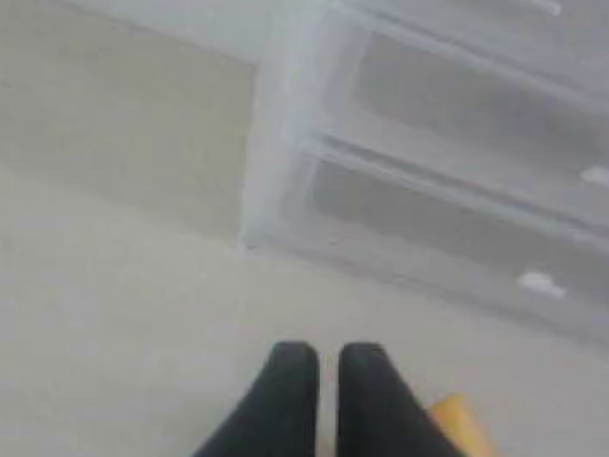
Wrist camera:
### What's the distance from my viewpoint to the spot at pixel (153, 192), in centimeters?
49.4 cm

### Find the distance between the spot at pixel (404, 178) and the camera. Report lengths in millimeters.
455 mm

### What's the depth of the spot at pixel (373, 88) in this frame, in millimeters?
430 mm

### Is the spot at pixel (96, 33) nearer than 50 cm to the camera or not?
no

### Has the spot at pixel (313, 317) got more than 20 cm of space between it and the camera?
yes

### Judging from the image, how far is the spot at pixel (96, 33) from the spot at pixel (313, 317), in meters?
0.305 m

